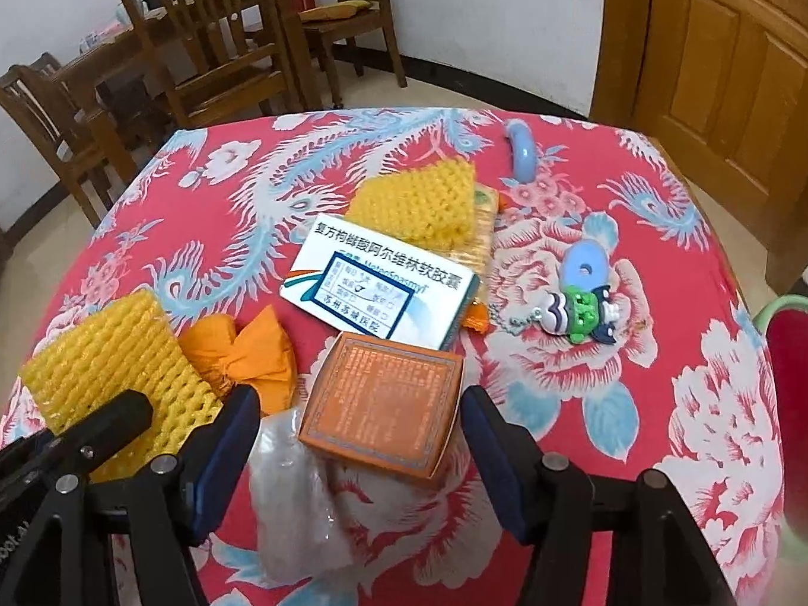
Prompt: width of the orange box? A rough figure will do.
Response: roughly 5 cm

Prompt: In this image, which is closer: the orange box or the orange wrapper?
Response: The nearer one is the orange box.

Prompt: Measure how far the orange box at [382, 407] and the orange wrapper at [249, 354] are from each other. A rough figure will do.
Response: Just about 8 cm.

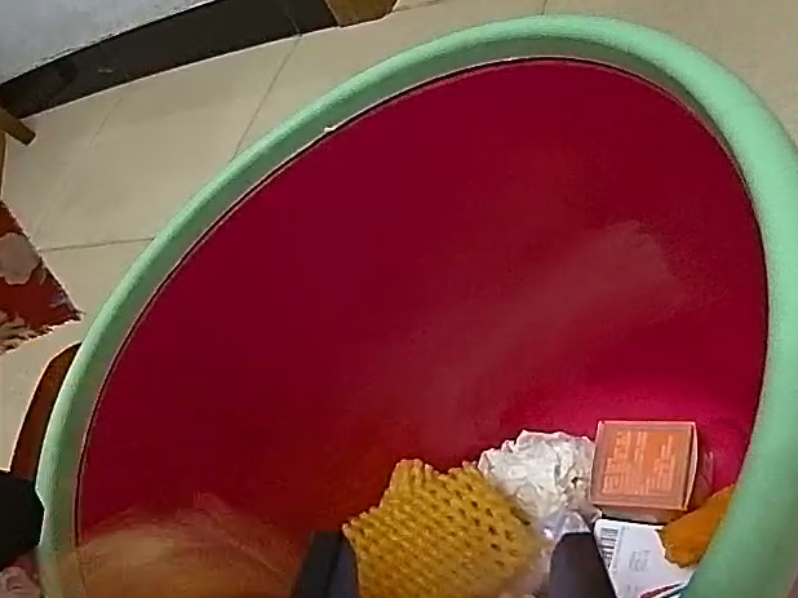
Prompt: width of the small orange box? A rough figure will do.
Response: roughly 5 cm

